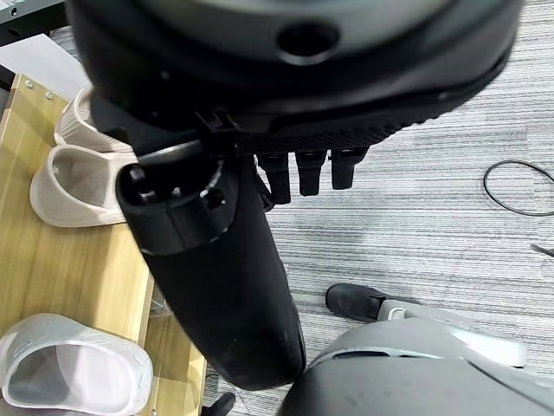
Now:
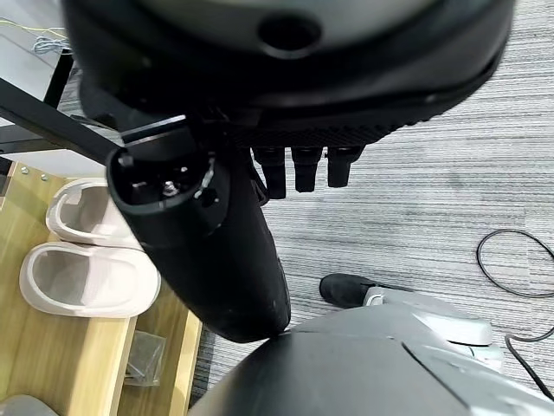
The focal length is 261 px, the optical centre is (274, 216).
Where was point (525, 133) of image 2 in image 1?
[522, 58]
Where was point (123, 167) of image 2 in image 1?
on the gripper
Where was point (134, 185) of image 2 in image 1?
on the gripper
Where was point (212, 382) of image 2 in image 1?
hidden
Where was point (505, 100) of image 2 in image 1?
hidden
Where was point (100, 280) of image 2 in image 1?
hidden
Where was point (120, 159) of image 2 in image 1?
on the gripper
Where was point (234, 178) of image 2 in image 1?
on the gripper
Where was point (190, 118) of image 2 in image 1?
on the gripper
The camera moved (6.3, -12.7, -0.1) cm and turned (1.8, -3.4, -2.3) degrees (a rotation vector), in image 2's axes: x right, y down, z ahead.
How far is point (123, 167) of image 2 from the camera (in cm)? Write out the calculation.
Same point in image 1: it moves with the camera, so can't triangulate
Depth by eye ≈ 5.8 cm
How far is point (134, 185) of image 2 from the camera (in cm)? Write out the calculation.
Same point in image 1: it moves with the camera, so can't triangulate
Depth by eye ≈ 5.9 cm
